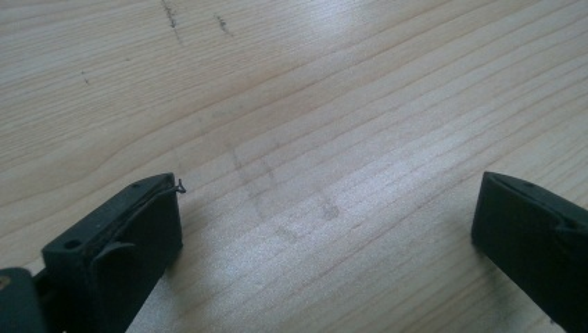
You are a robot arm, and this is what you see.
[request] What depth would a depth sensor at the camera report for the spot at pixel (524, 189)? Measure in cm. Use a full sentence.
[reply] The distance from the camera to the spot at pixel (524, 189) comes out to 7.3 cm.
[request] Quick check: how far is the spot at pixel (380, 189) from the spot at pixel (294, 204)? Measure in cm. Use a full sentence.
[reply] The direct distance between the spot at pixel (380, 189) and the spot at pixel (294, 204) works out to 3.1 cm.
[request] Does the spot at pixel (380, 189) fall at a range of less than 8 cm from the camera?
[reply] no
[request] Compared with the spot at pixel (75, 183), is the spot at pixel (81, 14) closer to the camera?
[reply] no
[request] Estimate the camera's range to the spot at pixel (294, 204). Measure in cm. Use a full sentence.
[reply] The distance from the camera to the spot at pixel (294, 204) comes out to 10.3 cm.
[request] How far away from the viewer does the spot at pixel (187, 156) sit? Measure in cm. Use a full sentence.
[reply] The range from the camera to the spot at pixel (187, 156) is 11.2 cm.
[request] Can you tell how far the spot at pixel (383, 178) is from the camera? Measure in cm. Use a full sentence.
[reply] As far as I can tell, the spot at pixel (383, 178) is 10.8 cm from the camera.
